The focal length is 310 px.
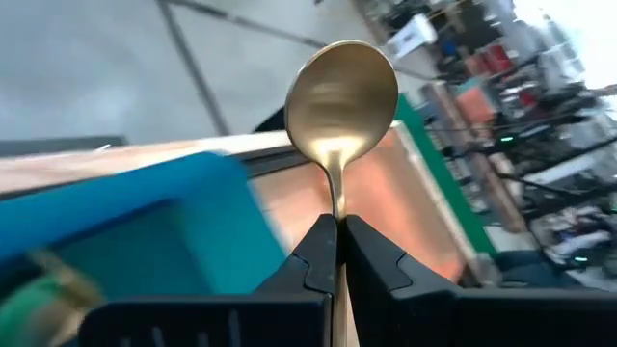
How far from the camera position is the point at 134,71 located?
1.310 meters

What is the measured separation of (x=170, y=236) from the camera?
20.3 centimetres

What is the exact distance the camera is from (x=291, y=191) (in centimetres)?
31.5

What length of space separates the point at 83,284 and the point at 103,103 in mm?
1241

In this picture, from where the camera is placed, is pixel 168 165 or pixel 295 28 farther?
pixel 295 28

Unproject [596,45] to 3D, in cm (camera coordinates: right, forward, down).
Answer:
(306.4, 332.2, -140.1)

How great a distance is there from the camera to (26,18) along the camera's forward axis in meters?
1.079

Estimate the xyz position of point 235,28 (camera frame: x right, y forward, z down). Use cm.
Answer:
(-48.7, 202.4, -96.4)

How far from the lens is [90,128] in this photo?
1.076 m

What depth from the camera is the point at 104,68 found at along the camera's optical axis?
47.74 inches

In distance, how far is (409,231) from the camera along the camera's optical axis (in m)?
0.411

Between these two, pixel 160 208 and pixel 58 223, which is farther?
pixel 160 208

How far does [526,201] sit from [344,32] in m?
2.964

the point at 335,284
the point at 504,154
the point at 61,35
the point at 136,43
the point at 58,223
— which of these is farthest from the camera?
the point at 504,154

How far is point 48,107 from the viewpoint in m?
1.007

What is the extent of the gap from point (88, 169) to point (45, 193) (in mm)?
81

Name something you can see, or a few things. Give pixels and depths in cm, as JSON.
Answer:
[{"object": "gold spoon", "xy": [339, 100], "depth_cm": 12.2}]

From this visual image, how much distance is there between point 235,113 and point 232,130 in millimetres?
131
